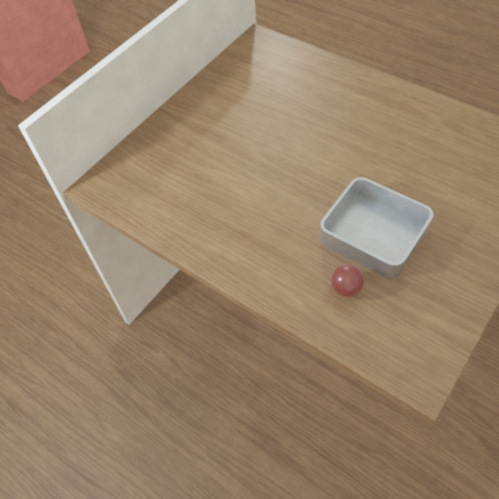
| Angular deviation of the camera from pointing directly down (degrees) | 34 |
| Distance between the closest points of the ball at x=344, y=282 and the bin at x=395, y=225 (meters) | 0.035 |
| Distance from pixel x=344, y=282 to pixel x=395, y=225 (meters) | 0.229 |
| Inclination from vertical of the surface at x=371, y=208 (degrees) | 90 |
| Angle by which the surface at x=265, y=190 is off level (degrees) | 0 |
